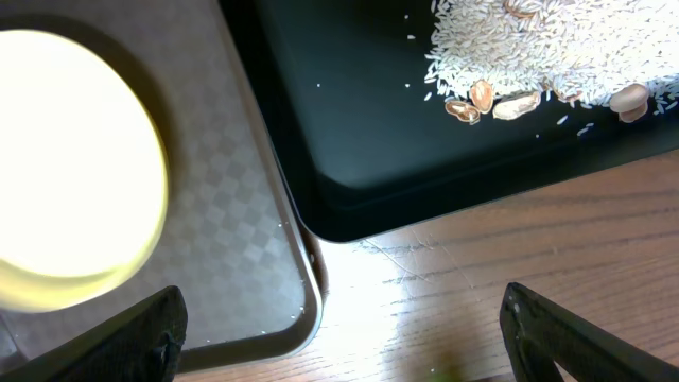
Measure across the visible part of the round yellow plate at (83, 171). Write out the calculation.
Actual span: about 19.1 cm
Edges: (83, 48), (83, 300)
Apparent span = 300 - 48 = 252 px
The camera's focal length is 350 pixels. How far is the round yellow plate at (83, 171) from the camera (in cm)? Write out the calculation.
Depth = focal length * actual span / apparent span = 350 * 19.1 / 252 = 26.5 cm
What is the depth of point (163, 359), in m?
0.085
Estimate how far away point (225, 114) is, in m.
0.234
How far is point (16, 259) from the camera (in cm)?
28.2
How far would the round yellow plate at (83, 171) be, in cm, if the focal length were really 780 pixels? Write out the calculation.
Depth = focal length * actual span / apparent span = 780 * 19.1 / 252 = 59.1 cm
